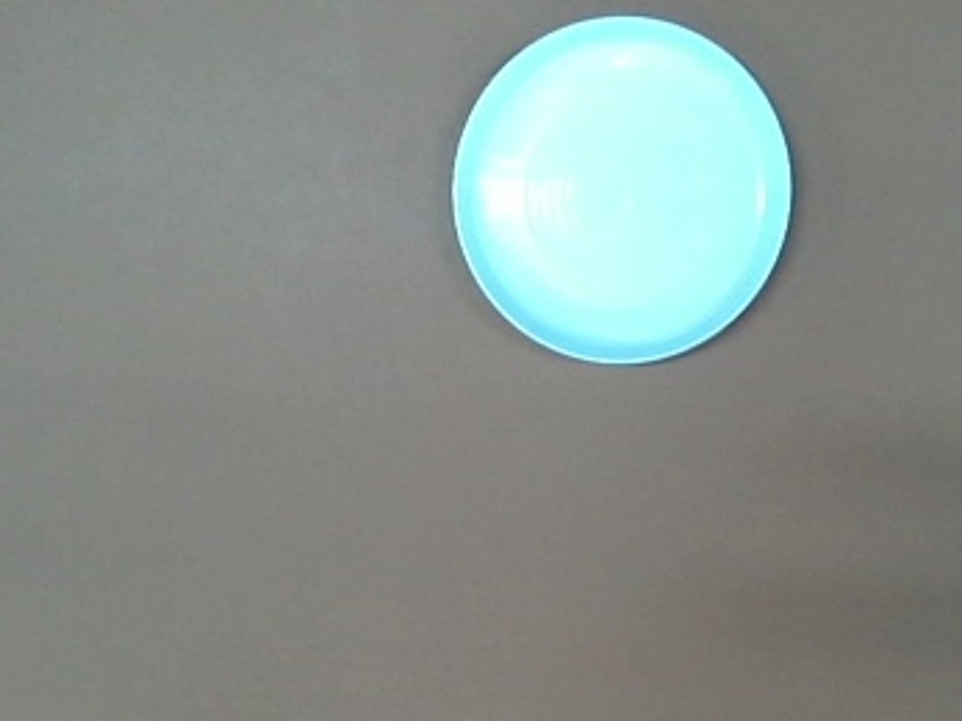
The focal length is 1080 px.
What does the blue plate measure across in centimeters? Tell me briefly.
The physical width of the blue plate comes out to 18.3 cm.
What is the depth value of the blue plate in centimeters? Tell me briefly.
The distance from the camera to the blue plate is 59.6 cm.
